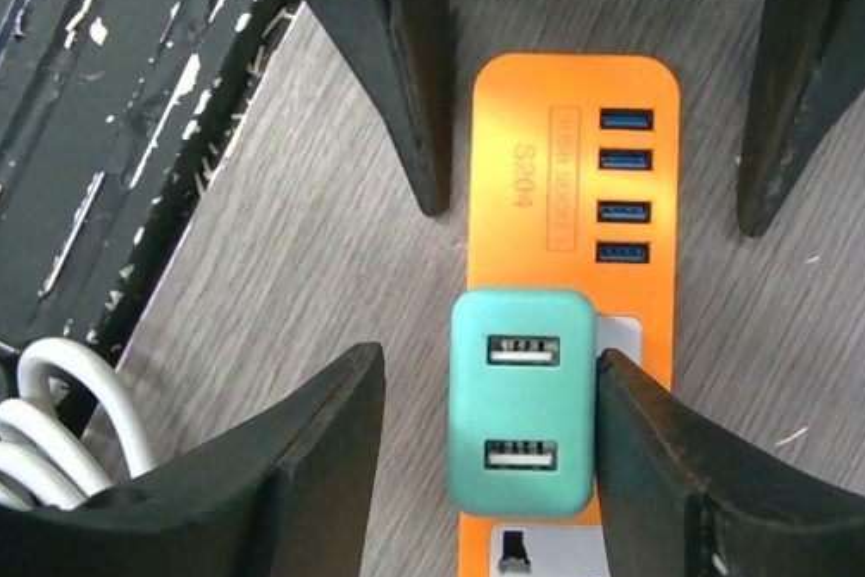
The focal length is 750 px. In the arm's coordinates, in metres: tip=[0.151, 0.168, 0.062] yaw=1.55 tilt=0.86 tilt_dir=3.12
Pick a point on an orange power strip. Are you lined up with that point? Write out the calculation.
Orange power strip: at (543, 181)
Where the gripper would land if lowered straight down: (481, 363)
Error right in the image ≈ 0.014 m
Error up in the image ≈ 0.039 m
Image right, in the arm's axes = (cos(yaw), sin(yaw)) = (cos(1.55), sin(1.55)) = (0.021, 1.000)
Image up, in the arm's axes = (-sin(yaw), cos(yaw)) = (-1.000, 0.021)
Move = error right · image right + error up · image up = 0.014 · (0.021, 1.000) + 0.039 · (-1.000, 0.021) = (-0.039, 0.015) m
New position = tip + move = (0.151, 0.168) + (-0.039, 0.015) = (0.112, 0.183) m
Length of the move = √((-0.039)² + 0.015²) = 0.042 m
Lined up (within 0.02 m)? 0.042 ≥ 0.02, so no
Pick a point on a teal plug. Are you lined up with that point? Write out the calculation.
Teal plug: at (522, 331)
Where the gripper would land if lowered straight down: (481, 363)
Error right in the image ≈ 0.008 m
Error up in the image ≈ 0.008 m
Image right, in the arm's axes = (cos(yaw), sin(yaw)) = (cos(1.55), sin(1.55)) = (0.021, 1.000)
Image up, in the arm's axes = (-sin(yaw), cos(yaw)) = (-1.000, 0.021)
Move = error right · image right + error up · image up = 0.008 · (0.021, 1.000) + 0.008 · (-1.000, 0.021) = (-0.008, 0.008) m
New position = tip + move = (0.151, 0.168) + (-0.008, 0.008) = (0.143, 0.176) m
Length of the move = √((-0.008)² + 0.008²) = 0.011 m
Lined up (within 0.02 m)? 0.011 < 0.02, so yes
